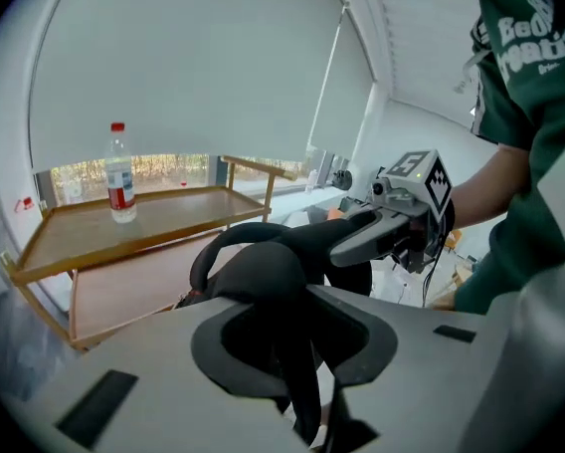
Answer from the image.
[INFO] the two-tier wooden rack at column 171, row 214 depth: 379 mm
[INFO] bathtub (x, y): Bathtub not found
